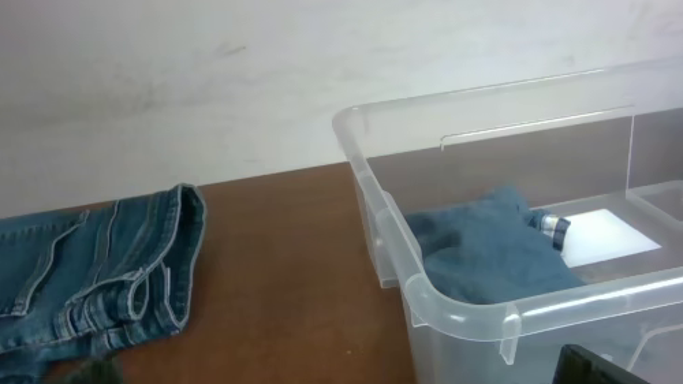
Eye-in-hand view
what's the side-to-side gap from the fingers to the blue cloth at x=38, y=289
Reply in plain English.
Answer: Compared with the fingertips, the blue cloth at x=38, y=289 sits off to the side by 25.5 cm to the left.
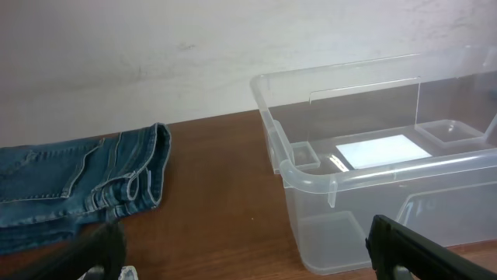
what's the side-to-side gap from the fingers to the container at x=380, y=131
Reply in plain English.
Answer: Compared with the fingertips, the container at x=380, y=131 sits off to the side by 24.0 cm to the right.
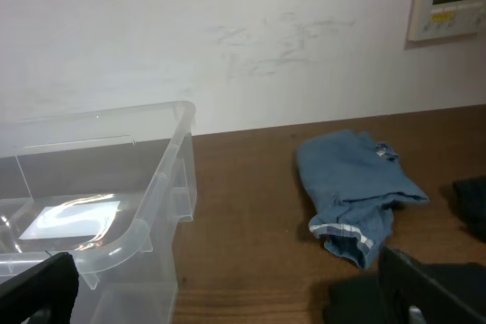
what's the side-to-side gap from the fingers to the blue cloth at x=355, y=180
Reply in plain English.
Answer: Compared with the fingertips, the blue cloth at x=355, y=180 sits off to the side by 17.5 cm to the right.
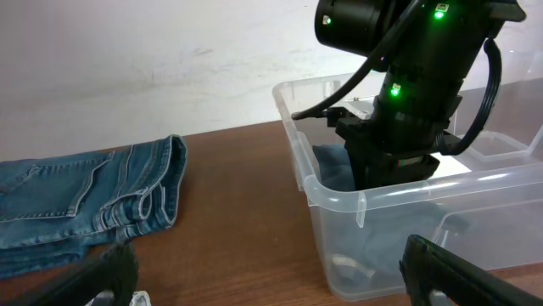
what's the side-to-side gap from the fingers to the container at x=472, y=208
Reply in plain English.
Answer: Compared with the fingertips, the container at x=472, y=208 sits off to the side by 14.4 cm to the right.
